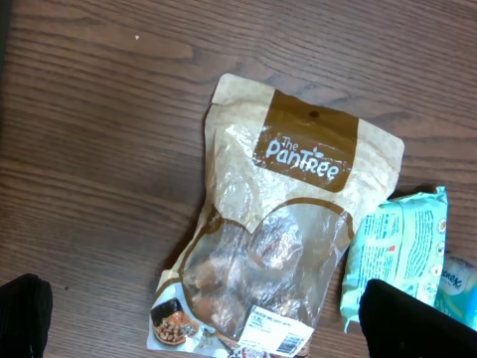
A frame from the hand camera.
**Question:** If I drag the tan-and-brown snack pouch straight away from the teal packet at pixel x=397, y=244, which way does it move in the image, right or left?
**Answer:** left

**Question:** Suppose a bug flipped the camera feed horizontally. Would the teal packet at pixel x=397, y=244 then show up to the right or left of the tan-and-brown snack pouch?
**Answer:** left

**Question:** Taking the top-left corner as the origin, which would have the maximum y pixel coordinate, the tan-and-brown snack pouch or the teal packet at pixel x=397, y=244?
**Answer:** the teal packet

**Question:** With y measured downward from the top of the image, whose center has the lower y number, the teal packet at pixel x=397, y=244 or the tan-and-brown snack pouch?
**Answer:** the tan-and-brown snack pouch

